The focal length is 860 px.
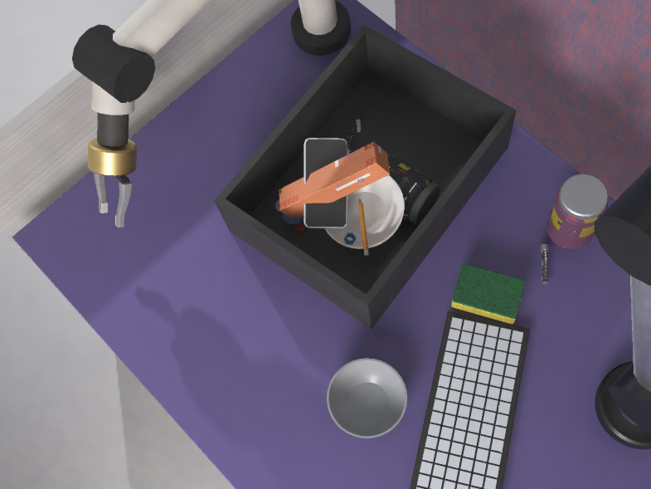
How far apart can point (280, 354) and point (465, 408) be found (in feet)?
0.988

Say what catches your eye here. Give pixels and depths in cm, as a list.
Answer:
- sponge (488, 293): 134.1 cm
- pen (363, 227): 133.8 cm
- bowl (366, 398): 132.6 cm
- box (335, 180): 131.2 cm

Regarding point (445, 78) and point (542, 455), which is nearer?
point (542, 455)

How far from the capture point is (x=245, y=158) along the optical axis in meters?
1.513

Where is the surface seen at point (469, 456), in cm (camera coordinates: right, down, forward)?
(21.3, 31.2, 126.6)

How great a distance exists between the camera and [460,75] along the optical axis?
196.1 cm

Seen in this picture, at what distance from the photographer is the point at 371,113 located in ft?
4.988

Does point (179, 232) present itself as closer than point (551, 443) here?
No

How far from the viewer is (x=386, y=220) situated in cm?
137.7

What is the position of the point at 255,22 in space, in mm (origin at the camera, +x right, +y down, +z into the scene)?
(-136, -435, 1678)

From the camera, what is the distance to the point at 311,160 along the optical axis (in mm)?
1352

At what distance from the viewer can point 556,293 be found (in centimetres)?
136.5

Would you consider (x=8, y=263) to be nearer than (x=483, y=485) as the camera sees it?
No

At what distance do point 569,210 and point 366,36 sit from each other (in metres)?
0.454

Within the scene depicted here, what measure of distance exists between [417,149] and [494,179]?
0.467 feet

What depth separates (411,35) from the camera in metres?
2.005

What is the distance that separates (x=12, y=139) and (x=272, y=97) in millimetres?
454

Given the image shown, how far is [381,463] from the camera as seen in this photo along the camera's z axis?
1.290m
